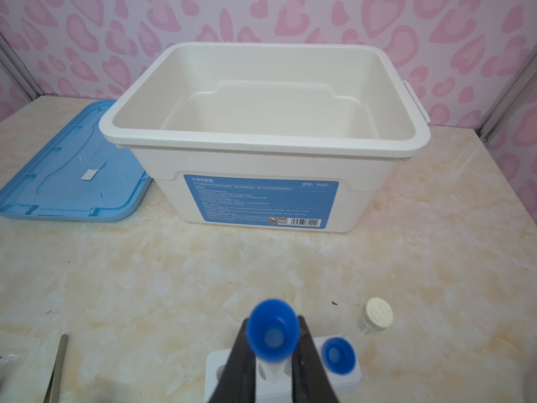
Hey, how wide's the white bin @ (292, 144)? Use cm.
30.1 centimetres
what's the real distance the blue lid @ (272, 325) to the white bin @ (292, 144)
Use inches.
6.2 inches
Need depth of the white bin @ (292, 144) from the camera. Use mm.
202 millimetres
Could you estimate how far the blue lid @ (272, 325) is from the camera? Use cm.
7.1 centimetres
